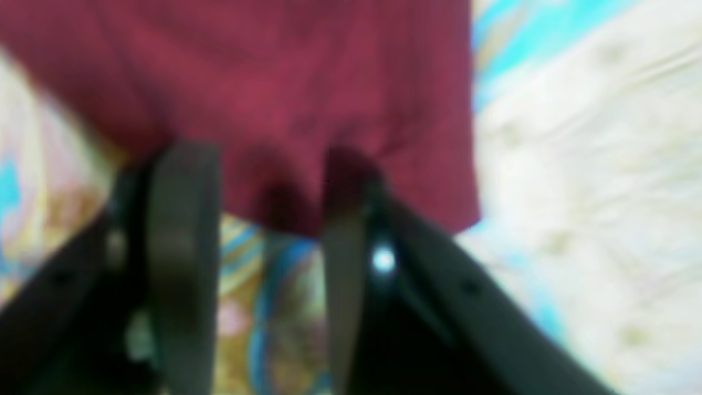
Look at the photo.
From where this photo was taken, how far away is the spot at pixel (20, 237)? I need it in mm.
=> 169 millimetres
Can you tell how far the spot at pixel (7, 179) is from the camera? I need it in mm.
=> 168 millimetres
is the camera less than 300 millimetres away from the spot at pixel (447, 130)
True or false?
=> True
Camera distance of the spot at pixel (468, 120)? I need it in mm.
=> 175 millimetres
